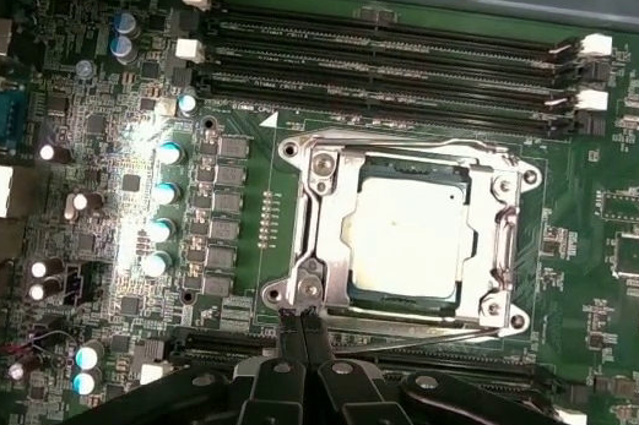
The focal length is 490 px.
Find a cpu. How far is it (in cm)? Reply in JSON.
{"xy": [407, 230], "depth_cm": 18.2}
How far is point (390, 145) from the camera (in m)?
0.189
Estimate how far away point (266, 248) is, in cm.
18.8
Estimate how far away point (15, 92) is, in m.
0.186
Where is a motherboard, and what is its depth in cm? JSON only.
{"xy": [241, 170], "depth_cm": 18.2}
